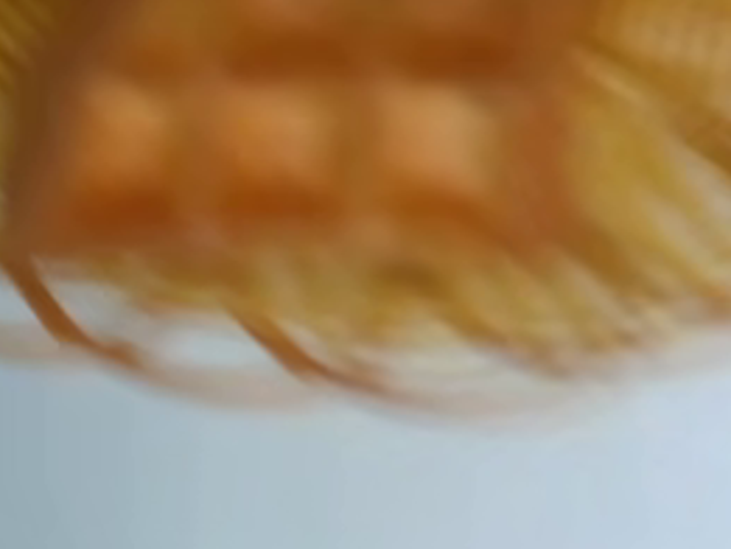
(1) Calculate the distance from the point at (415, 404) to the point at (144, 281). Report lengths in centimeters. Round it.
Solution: 5
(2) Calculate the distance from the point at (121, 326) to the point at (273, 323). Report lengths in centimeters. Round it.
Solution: 3
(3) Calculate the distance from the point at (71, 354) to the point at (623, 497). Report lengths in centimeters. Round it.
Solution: 10
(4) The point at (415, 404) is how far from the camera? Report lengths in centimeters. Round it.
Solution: 28
